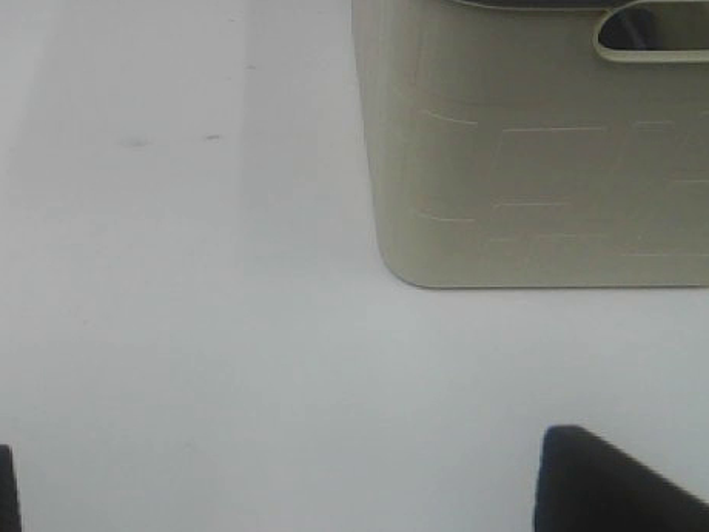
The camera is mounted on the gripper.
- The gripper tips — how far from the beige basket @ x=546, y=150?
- About 28.2 centimeters.
